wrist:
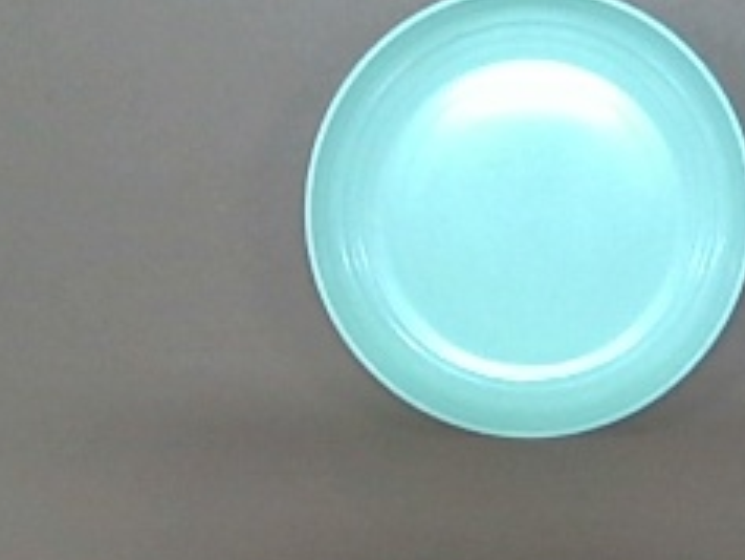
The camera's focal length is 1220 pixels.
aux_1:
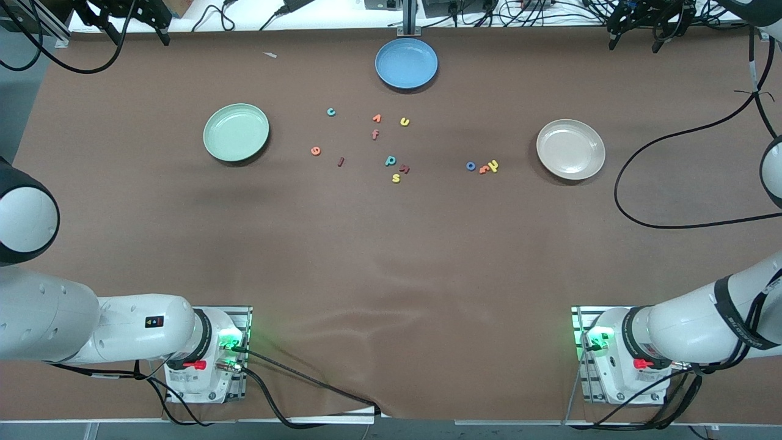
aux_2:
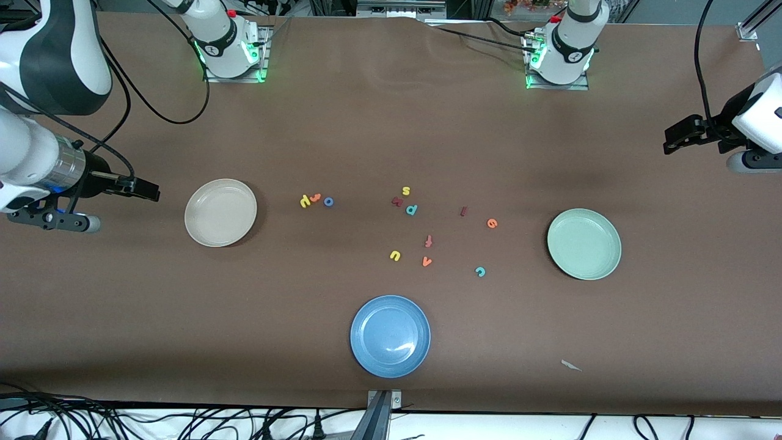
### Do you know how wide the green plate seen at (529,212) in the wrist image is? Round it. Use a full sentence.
The green plate seen at (529,212) in the wrist image has a width of 0.20 m.

